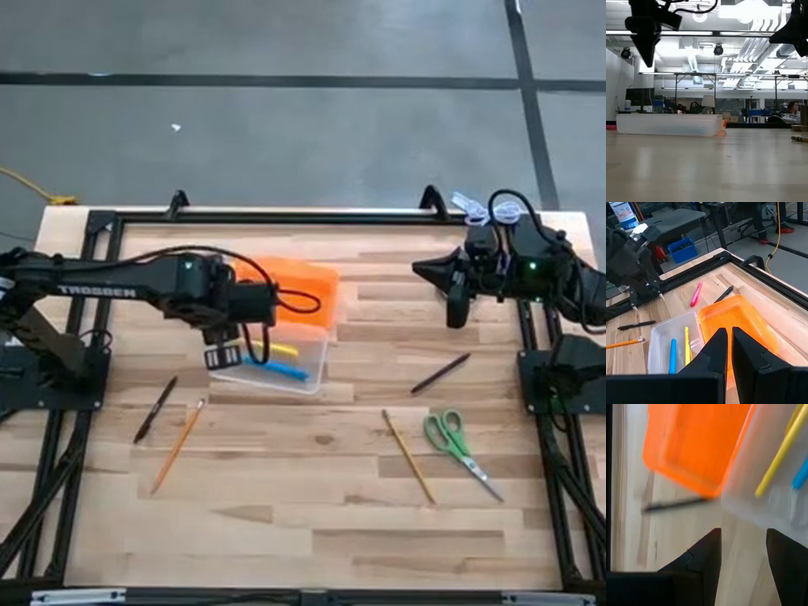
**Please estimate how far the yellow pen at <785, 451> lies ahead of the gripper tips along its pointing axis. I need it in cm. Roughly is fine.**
14 cm

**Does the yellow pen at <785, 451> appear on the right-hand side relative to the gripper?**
yep

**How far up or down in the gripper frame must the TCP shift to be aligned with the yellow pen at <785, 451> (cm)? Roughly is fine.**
up by 4 cm

